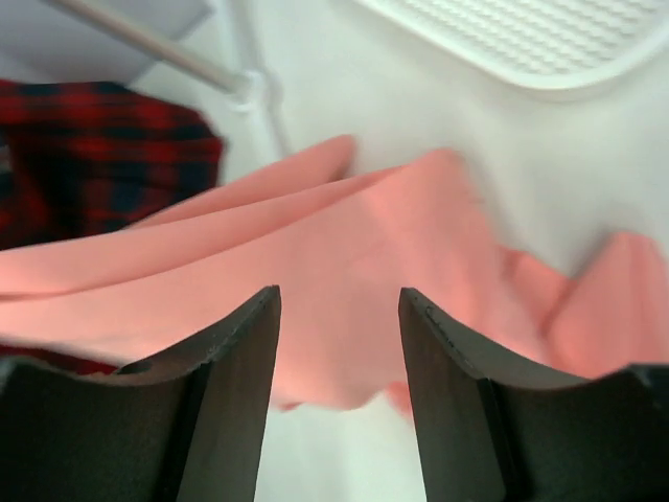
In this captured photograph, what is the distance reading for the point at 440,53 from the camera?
1.382 ft

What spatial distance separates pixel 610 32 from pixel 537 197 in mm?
146

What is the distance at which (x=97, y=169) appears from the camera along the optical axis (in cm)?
52.4

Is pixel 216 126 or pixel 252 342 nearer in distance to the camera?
pixel 252 342

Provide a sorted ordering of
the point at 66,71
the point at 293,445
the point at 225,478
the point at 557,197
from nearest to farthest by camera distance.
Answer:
1. the point at 225,478
2. the point at 557,197
3. the point at 293,445
4. the point at 66,71

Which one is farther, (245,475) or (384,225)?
(384,225)

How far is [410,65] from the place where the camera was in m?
0.438

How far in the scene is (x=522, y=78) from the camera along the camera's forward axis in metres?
0.355

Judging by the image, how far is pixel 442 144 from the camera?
16.06 inches

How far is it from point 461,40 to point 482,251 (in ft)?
0.686

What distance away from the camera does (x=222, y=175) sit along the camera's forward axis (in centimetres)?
55.9

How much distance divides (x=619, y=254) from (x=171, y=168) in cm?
50.6

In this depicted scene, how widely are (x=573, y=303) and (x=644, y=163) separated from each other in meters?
0.126

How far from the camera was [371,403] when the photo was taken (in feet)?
1.354

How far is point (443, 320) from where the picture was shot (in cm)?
10.7

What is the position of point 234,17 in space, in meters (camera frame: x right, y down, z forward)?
(-0.129, -0.293, 0.567)

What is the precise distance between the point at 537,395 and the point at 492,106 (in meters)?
0.387

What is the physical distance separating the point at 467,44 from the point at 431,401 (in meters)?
0.388

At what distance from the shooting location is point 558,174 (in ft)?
1.144

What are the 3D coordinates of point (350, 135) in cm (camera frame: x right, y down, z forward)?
(2.4, -11.0, 46.7)

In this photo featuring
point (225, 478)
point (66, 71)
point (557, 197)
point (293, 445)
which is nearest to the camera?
point (225, 478)

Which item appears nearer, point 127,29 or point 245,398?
point 245,398

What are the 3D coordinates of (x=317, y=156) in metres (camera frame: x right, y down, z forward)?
(-0.014, -0.084, 0.457)
